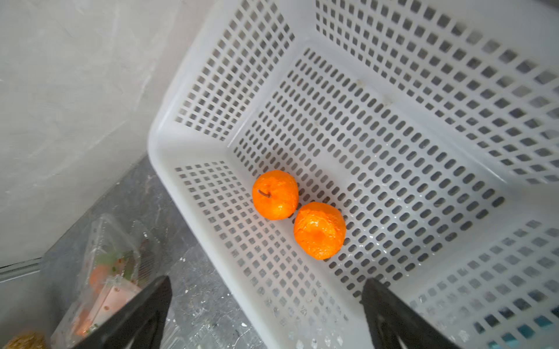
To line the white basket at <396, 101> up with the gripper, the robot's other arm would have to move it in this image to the left.
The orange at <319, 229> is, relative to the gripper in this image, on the right.
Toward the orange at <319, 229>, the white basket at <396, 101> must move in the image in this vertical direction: down.
